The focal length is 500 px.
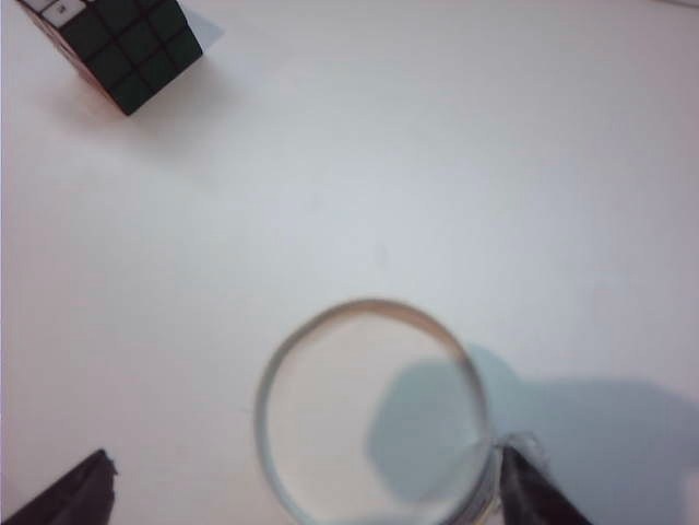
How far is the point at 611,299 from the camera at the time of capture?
0.649 feet

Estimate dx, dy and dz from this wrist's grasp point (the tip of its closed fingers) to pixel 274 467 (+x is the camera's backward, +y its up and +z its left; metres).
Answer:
(-0.014, -0.008, 0.009)

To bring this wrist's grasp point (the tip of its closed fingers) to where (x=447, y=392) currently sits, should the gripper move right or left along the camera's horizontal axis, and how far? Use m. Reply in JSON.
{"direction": "right", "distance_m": 0.029}

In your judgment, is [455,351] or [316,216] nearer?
[455,351]

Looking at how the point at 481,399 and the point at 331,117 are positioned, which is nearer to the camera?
the point at 481,399

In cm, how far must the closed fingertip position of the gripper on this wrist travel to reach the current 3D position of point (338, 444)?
1.5

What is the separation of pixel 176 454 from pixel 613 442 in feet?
0.54

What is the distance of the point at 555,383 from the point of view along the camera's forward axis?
0.19 metres

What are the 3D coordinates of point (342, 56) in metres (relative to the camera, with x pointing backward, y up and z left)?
(-0.273, 0.112, 0.007)

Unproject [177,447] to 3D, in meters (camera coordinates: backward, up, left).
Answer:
(-0.201, -0.075, 0.072)

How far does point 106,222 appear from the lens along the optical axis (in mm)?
253

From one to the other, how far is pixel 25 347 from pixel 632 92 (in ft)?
1.01

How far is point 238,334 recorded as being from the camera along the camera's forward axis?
0.22 m

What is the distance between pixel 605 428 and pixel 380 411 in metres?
0.11

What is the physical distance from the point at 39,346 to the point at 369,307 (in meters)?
0.18

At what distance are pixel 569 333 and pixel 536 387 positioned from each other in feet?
0.08

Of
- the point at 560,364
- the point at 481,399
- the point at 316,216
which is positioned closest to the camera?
the point at 481,399

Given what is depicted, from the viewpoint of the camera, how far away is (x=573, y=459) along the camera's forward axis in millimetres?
177

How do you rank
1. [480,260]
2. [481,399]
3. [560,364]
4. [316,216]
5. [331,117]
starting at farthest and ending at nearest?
[331,117] > [316,216] > [480,260] > [560,364] > [481,399]

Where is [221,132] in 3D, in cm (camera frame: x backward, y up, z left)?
(-26.5, 6.8, 7.2)

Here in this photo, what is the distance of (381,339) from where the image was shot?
0.387 ft

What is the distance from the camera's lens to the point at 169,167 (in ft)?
0.86

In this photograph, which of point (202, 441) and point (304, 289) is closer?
point (202, 441)

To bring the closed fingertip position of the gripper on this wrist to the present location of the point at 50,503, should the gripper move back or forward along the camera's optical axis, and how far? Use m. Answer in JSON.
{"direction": "back", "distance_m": 0.019}

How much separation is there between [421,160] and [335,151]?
43mm

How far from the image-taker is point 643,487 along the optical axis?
170 millimetres

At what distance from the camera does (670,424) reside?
0.18m
